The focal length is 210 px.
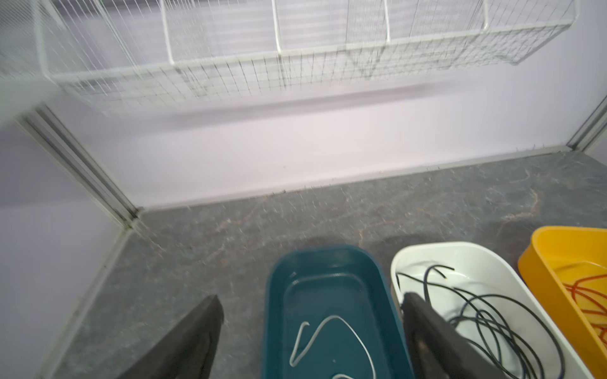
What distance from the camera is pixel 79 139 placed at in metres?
0.422

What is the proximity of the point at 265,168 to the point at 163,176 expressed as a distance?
9.26 inches

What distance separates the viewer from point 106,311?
35.6 cm

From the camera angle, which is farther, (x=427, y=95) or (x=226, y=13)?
(x=427, y=95)

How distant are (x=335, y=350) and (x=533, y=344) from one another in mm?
241

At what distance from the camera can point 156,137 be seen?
1.438ft

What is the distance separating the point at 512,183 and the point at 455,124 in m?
0.175

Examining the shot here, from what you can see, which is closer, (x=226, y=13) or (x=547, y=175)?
(x=226, y=13)

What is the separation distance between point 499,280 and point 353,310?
20.6cm

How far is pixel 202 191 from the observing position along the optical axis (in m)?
0.534

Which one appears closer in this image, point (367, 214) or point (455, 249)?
point (455, 249)

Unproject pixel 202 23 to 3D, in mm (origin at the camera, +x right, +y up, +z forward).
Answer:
(-162, 234, 327)

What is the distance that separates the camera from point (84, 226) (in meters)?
0.437

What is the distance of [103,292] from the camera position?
1.247 ft

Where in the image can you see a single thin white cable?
(332, 316)

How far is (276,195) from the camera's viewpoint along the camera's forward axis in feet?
1.699

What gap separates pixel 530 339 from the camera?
0.262 metres

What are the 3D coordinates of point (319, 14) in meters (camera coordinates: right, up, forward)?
(0.019, 0.259, 0.342)
